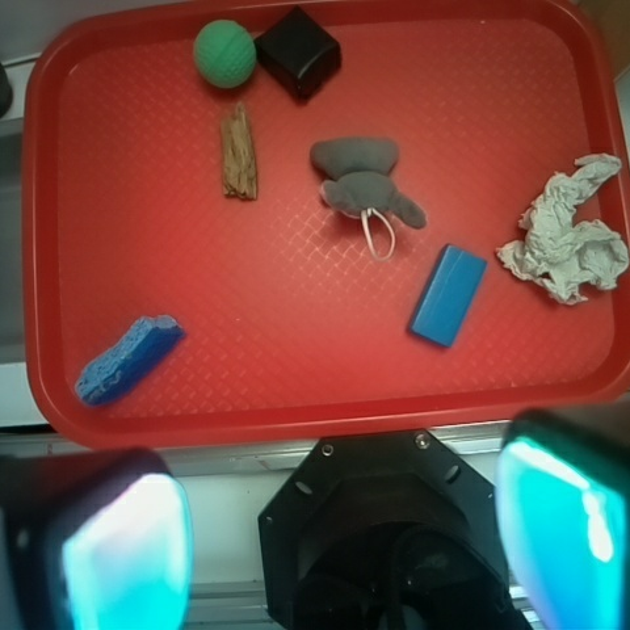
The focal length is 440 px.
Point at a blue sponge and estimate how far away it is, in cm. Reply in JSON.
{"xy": [130, 358], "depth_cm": 26.6}
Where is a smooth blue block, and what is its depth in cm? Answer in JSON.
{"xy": [446, 295], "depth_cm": 27.0}
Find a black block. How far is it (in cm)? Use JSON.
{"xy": [298, 53], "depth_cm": 26.7}
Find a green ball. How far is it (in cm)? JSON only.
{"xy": [223, 53], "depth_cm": 26.2}
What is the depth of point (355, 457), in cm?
25.7
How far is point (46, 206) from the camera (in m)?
0.280
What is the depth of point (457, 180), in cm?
28.4
